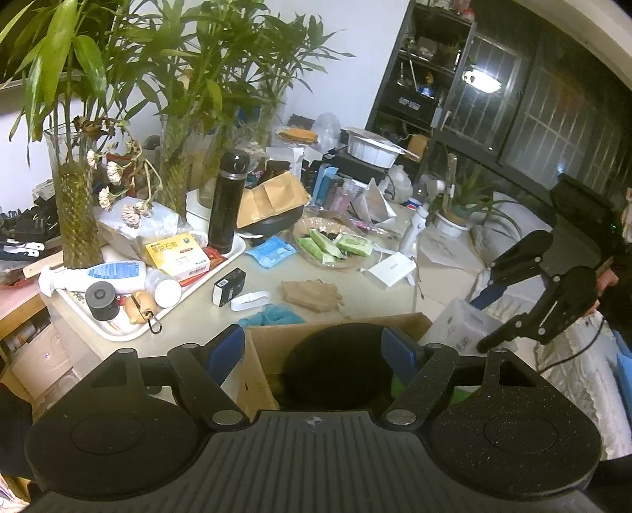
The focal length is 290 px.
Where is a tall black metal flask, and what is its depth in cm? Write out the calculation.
Position in the image: (228, 203)
Opposite edges: (213, 198), (240, 203)
Size in the image = sqrt((240 - 213)^2 + (203 - 198)^2) = 27 px
True size: about 6.0 cm
Depth = focal length * true size / size in the image = 290 * 6.0 / 27 = 64.4 cm
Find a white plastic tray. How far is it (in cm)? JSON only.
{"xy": [130, 327], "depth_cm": 41.0}
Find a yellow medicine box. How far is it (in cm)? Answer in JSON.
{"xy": [177, 254], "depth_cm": 55.9}
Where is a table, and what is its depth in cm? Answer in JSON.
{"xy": [276, 284], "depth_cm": 64.8}
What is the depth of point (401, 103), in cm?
138.4
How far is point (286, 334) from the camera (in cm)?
32.1
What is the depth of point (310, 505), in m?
0.035
